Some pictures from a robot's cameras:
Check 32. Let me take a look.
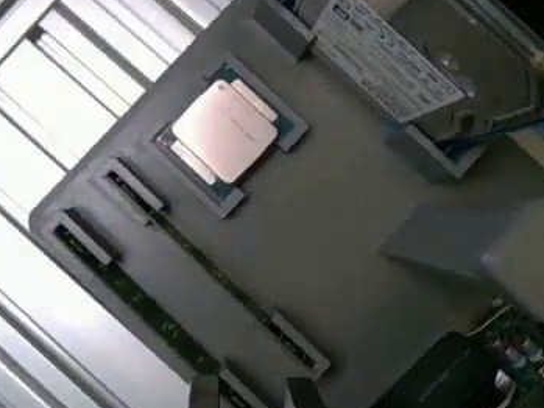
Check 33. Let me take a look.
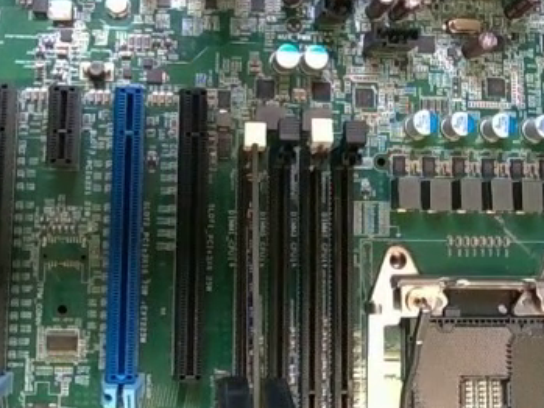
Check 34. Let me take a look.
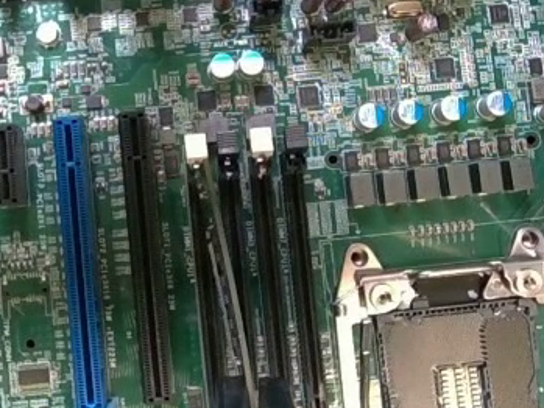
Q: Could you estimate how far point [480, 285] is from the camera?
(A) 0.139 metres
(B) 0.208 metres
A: B
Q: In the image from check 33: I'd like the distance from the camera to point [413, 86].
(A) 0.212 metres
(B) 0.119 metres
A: A
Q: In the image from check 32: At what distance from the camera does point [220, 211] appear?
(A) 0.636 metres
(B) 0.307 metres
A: B
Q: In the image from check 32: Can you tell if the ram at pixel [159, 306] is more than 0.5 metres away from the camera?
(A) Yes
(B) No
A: B
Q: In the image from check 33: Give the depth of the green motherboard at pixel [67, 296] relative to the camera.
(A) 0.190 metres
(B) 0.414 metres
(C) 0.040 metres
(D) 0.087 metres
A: A
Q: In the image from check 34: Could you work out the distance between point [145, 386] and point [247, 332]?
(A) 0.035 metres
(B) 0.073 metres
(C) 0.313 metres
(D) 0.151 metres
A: A
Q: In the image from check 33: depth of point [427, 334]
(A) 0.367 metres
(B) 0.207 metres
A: B
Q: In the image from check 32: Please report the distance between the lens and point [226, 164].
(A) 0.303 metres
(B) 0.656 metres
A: A
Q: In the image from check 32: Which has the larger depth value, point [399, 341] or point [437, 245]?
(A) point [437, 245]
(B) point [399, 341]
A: B
